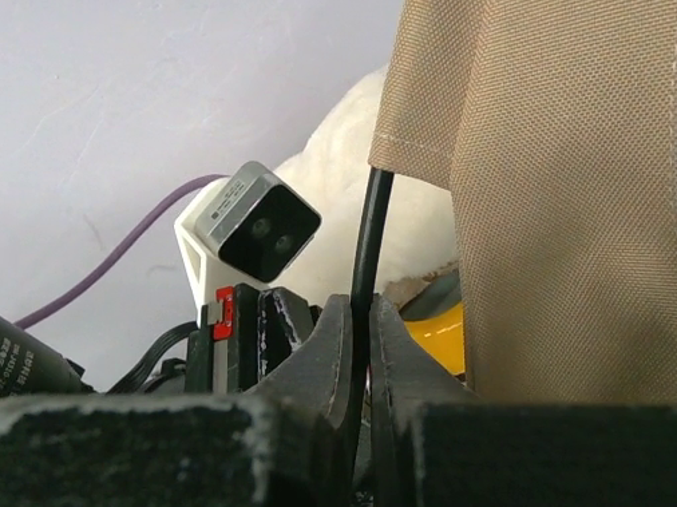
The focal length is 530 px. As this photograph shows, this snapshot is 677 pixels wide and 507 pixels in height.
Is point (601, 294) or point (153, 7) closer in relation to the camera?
point (601, 294)

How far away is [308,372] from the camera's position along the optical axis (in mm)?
92

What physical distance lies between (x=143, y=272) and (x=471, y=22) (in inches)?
25.10

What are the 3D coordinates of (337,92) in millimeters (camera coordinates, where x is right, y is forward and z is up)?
(0, 765, 235)

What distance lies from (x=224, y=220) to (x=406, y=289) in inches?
8.93

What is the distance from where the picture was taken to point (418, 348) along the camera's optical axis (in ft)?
0.335

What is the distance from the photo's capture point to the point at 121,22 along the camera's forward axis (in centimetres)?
60.9

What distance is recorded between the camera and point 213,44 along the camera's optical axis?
2.178ft

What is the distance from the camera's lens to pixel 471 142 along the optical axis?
12.9 centimetres

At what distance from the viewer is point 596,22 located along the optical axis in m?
0.109

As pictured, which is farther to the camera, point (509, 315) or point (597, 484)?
point (509, 315)

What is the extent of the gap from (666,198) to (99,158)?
641 mm

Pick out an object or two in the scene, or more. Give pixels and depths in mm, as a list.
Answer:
- thin black pole (371,226): 128 mm

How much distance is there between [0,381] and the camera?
0.194 m

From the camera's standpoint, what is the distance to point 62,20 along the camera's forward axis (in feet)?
1.907

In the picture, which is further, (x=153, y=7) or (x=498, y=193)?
(x=153, y=7)

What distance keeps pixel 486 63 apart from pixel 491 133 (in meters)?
0.017

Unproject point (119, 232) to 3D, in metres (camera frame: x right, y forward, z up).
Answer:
(-0.272, 0.664, 0.027)
